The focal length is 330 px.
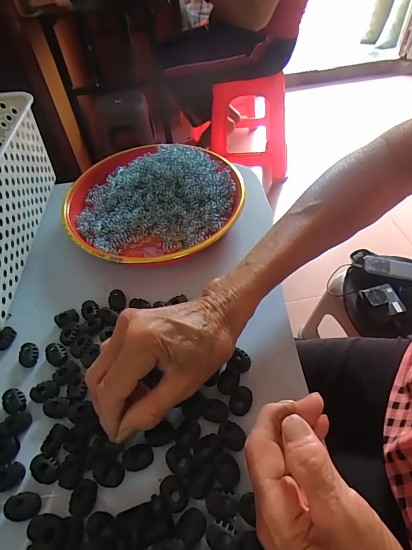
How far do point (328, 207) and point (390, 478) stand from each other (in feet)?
0.83

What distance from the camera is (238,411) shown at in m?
0.27

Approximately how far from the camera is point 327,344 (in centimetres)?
44.2

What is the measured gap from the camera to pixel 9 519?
0.23 m

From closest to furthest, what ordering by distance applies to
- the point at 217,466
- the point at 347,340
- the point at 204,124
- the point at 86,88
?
1. the point at 217,466
2. the point at 347,340
3. the point at 86,88
4. the point at 204,124

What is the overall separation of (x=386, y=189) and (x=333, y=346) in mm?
220

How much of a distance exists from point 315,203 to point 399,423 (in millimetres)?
236

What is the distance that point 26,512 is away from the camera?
0.750 ft

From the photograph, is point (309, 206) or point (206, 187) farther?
point (206, 187)

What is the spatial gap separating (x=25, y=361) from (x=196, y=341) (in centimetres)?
17.8

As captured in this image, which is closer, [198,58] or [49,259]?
[49,259]

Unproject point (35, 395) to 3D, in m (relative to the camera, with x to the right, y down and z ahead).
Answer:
(-0.145, 0.102, 0.285)

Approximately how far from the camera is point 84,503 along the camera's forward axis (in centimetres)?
23.0

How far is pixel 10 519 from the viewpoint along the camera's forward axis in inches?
8.88

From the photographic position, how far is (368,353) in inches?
16.63

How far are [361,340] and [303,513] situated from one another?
30.6cm

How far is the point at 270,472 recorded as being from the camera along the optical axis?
7.59 inches

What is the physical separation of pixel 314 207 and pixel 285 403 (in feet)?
0.54

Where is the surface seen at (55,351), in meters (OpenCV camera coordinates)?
(-0.138, 0.071, 0.308)

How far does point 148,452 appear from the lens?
24.9 centimetres

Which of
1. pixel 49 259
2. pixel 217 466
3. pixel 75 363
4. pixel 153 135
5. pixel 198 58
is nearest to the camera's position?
pixel 217 466

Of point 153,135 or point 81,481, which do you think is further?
point 153,135

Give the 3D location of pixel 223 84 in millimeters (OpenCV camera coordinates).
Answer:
(74, -815, 1429)
